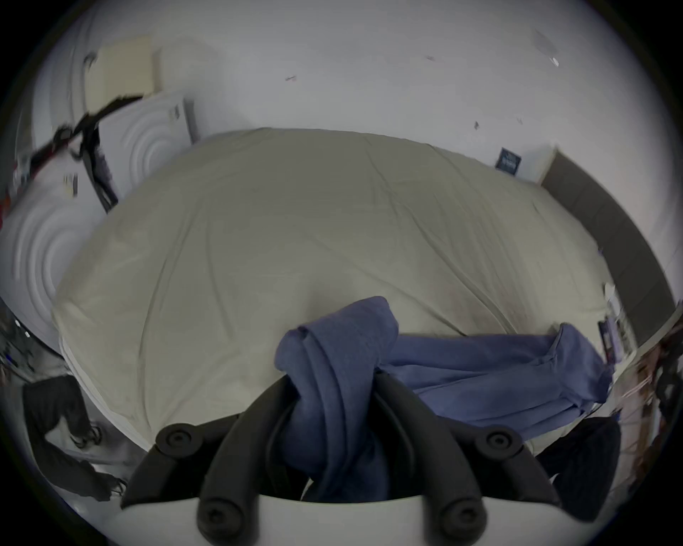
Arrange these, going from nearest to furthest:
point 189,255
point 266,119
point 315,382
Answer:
point 315,382 < point 189,255 < point 266,119

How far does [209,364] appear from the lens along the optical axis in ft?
0.595

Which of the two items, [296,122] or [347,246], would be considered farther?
[296,122]

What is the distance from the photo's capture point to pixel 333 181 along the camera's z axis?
1.402 feet

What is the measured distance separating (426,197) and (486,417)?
1.421 feet

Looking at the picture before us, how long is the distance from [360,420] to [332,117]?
3.733 ft

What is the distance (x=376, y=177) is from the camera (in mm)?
456

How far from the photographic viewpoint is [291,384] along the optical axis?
0.083 meters

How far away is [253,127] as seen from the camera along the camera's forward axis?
2.824 feet

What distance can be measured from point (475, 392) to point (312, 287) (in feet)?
0.738

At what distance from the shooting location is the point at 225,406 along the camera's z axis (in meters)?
0.157

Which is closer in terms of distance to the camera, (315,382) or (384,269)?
(315,382)

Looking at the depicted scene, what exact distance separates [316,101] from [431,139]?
62.2 centimetres

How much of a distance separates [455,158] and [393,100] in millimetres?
415

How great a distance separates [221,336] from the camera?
0.204 metres

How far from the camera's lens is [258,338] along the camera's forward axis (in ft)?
0.683

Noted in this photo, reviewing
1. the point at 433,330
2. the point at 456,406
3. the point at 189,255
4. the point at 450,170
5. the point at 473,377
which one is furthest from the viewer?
the point at 450,170

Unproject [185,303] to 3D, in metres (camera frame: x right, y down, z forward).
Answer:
(-0.216, 0.041, 0.224)

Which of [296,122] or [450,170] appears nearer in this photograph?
[450,170]

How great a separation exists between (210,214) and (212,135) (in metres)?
0.884

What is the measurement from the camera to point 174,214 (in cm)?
33.9

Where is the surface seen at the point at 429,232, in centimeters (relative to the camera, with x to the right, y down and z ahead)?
(15.8, -7.5, 33.9)

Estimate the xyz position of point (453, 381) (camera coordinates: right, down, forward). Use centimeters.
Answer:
(11.0, 10.7, 16.2)
